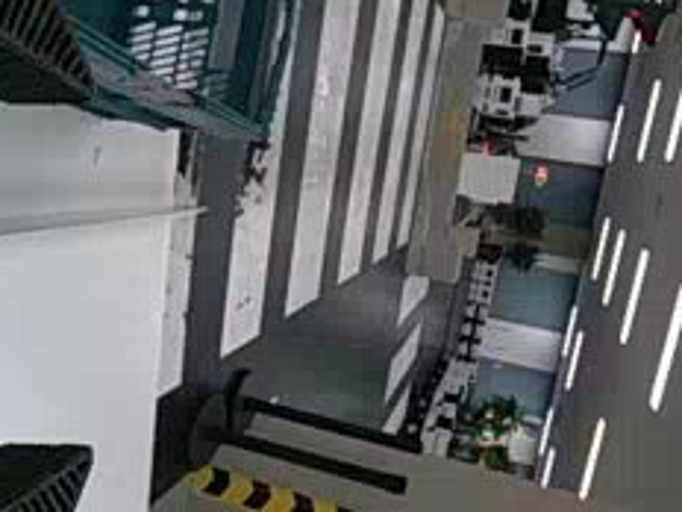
Query: Depth ordering question: the spot at (295,278) in front of the spot at (630,439) relative to the camera?
Options: No | Yes
Result: Yes
Query: Given 9.5 meters, is the spot at (657,357) nearer the camera than that?
Options: Yes | No
Result: Yes
Query: I want the one farther from the camera, the spot at (451,110) or the spot at (292,442).
Options: the spot at (451,110) | the spot at (292,442)
Result: the spot at (451,110)
Query: How far off is the spot at (657,357) from the spot at (451,110)?
Options: 0.7 meters | 1.1 meters | 3.4 meters | 1.9 meters
Result: 3.4 meters
Query: Depth of the spot at (245,189) from the viewer?
Options: 1.4 meters | 2.7 meters
Result: 2.7 meters
Query: Judging from the image, how far is the spot at (630,439) from the spot at (307,372)?
Options: 3.1 meters | 4.5 meters
Result: 4.5 meters
Query: i need the depth for the spot at (307,372)
Options: 4.1 meters | 2.9 meters
Result: 4.1 meters
